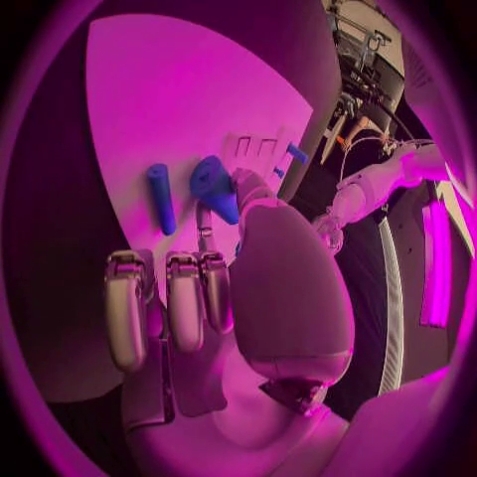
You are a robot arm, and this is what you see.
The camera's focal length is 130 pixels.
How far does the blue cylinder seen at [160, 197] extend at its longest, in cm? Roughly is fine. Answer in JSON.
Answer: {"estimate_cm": 5}
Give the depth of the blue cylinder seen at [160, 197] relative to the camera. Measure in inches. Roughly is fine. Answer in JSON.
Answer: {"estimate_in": 3}
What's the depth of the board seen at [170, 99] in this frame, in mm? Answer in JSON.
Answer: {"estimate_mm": 62}
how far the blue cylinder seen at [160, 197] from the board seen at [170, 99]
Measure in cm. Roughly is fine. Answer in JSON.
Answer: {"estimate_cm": 5}
